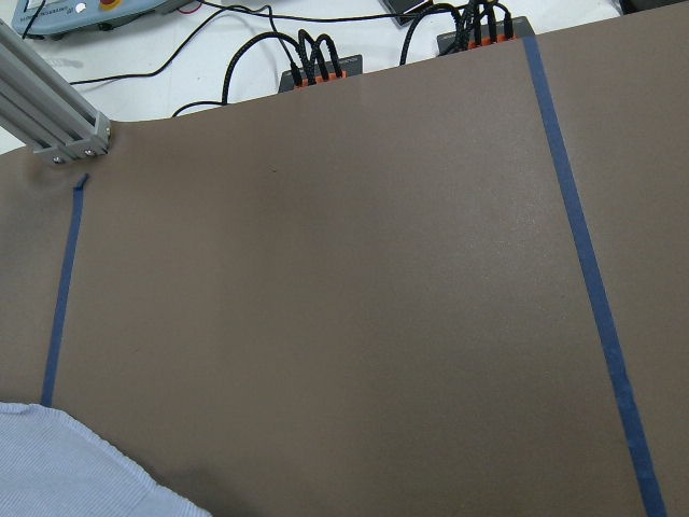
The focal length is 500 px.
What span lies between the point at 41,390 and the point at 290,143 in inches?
10.76

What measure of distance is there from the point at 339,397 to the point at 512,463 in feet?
0.36

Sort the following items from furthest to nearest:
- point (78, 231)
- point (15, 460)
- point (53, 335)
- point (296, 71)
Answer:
point (296, 71)
point (78, 231)
point (53, 335)
point (15, 460)

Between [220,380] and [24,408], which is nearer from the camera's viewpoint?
[220,380]

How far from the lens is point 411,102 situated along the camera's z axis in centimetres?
40.2

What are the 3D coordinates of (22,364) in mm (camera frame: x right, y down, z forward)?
(-257, 85, 393)

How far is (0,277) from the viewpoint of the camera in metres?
0.43

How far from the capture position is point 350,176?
389 millimetres

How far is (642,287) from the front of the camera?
30.8 cm

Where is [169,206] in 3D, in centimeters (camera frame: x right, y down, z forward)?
(-14.8, -4.3, 41.9)

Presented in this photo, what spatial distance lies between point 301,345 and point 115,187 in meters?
0.23

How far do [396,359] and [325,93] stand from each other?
0.774ft

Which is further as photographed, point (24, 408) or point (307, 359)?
point (24, 408)

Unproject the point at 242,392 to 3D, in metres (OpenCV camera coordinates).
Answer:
(-0.071, 0.093, 0.342)

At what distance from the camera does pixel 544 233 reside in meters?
0.34

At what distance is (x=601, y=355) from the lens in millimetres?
299

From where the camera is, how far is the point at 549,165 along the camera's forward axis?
35.4 centimetres

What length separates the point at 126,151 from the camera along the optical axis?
17.76 inches

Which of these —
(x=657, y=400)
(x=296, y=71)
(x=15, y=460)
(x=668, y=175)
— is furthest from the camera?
(x=296, y=71)

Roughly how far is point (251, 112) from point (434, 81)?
15.9 centimetres

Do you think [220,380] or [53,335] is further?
[53,335]

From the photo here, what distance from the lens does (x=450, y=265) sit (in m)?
0.34

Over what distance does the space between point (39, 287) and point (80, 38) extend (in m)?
0.46
